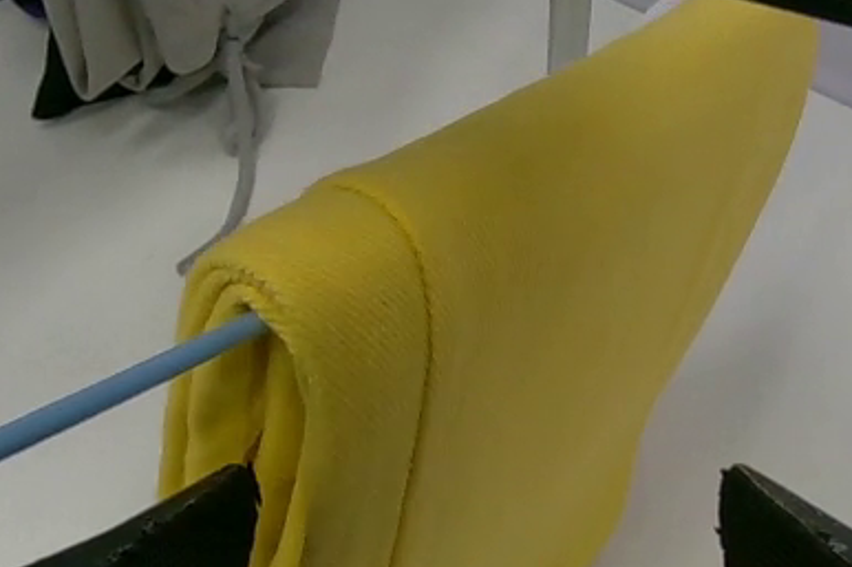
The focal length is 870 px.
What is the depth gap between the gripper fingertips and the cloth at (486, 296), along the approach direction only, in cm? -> 3.1 cm
